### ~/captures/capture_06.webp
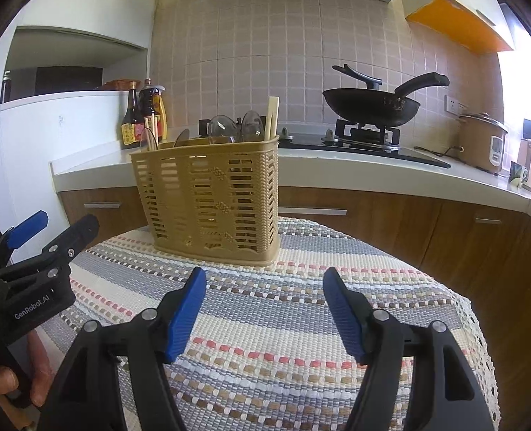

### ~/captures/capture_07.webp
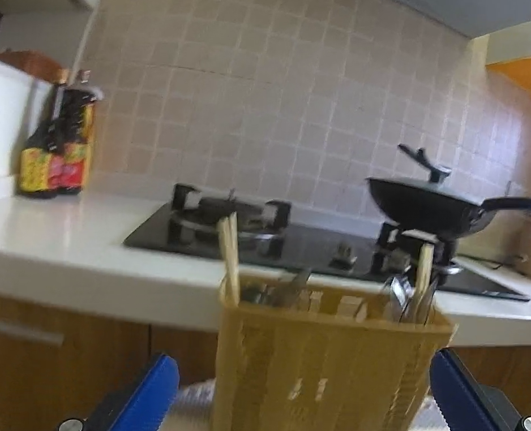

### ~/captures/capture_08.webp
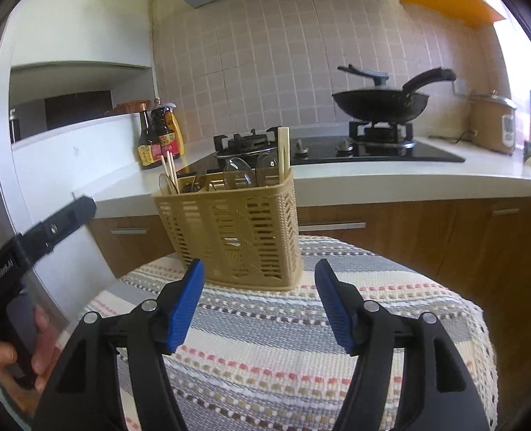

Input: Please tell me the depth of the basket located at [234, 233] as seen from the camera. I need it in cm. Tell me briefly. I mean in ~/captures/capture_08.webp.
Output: Roughly 24.6 centimetres from the viewpoint.
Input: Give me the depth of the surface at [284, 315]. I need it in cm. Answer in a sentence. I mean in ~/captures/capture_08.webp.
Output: That's 23.6 centimetres.
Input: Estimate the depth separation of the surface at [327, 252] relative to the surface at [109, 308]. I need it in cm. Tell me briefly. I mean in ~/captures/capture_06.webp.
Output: About 9.2 centimetres further away.
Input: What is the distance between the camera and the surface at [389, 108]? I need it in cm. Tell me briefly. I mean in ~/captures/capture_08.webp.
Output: About 42.6 centimetres from the camera.
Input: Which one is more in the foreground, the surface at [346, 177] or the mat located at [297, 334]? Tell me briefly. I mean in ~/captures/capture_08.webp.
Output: the mat located at [297, 334]
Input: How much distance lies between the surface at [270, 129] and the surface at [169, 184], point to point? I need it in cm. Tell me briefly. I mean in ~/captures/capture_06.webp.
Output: Around 13.5 centimetres.
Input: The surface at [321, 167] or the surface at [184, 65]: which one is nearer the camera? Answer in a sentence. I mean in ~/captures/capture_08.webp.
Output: The surface at [321, 167] is closest.
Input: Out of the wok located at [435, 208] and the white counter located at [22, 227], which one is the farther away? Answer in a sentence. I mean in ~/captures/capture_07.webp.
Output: The wok, it's more distant.
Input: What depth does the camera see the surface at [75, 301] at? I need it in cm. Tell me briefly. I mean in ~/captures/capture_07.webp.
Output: Roughly 32.0 centimetres.
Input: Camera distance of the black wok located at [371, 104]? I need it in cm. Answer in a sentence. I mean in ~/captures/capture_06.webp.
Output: It's 45.5 centimetres away.
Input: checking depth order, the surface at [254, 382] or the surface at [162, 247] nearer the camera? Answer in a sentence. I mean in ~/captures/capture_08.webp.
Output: The surface at [254, 382] is the nearer one.
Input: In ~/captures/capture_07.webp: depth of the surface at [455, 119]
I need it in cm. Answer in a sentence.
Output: It's about 100.2 centimetres away.
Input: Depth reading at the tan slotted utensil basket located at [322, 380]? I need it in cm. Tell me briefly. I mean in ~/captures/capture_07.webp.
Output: Estimated at 23.4 centimetres.
